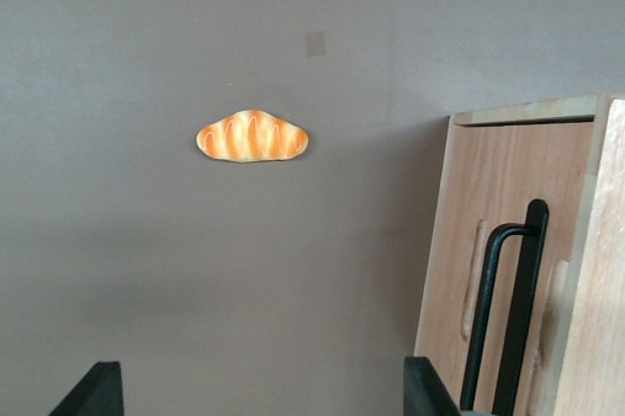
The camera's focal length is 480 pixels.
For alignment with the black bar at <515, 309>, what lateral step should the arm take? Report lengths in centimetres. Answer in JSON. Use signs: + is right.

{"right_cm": 18.3}

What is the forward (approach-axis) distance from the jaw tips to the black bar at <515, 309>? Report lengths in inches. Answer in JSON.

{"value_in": 7.7}

